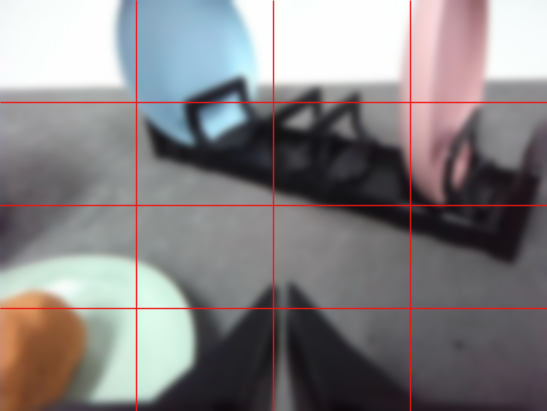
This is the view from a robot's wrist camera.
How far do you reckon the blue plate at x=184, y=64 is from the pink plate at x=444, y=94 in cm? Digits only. 29.8
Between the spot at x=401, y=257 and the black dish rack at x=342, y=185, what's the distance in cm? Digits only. 9.3
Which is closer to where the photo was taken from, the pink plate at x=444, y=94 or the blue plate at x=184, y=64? pink plate
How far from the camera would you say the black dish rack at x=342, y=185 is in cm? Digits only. 36.8
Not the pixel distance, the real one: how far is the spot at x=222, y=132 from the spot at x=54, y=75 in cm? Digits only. 49.8
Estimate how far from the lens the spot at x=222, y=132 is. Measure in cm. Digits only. 49.1
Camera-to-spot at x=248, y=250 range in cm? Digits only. 32.7
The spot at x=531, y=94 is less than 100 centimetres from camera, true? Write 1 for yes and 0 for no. 1
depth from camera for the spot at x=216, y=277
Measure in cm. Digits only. 30.3
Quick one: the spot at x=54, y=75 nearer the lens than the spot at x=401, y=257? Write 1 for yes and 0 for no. 0
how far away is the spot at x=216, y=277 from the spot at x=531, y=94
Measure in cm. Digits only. 56.2
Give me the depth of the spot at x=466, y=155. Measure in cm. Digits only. 37.8
